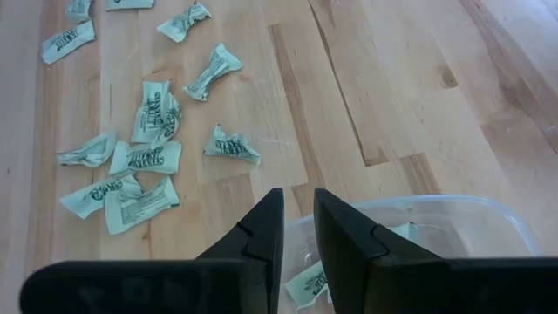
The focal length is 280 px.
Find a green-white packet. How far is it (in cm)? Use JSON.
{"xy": [225, 64], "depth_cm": 25.2}
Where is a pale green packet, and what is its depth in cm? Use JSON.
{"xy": [231, 146], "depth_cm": 22.6}
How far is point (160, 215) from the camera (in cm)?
22.7
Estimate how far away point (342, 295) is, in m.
0.078
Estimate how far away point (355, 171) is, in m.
0.211
